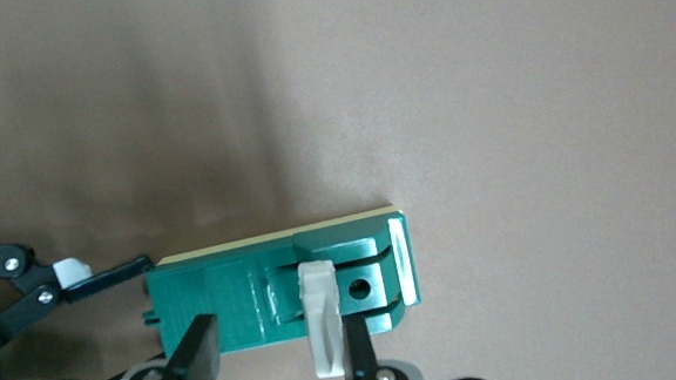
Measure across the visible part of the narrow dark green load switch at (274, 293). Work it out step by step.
Actual span ≈ 12.4 cm
Edges: (147, 323), (414, 262)
Span in pixels = √((414 - 147)² + (323 - 262)²) = 274 px
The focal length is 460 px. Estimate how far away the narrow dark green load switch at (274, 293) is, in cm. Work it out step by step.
Depth = focal length · actual span / span in pixels = 460 · 12.4 / 274 = 20.8 cm
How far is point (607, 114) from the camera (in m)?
0.232
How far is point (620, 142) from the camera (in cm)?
23.3
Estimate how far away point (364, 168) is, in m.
0.229
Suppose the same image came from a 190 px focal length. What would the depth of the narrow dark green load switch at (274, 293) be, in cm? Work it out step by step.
Depth = focal length · actual span / span in pixels = 190 · 12.4 / 274 = 8.6 cm
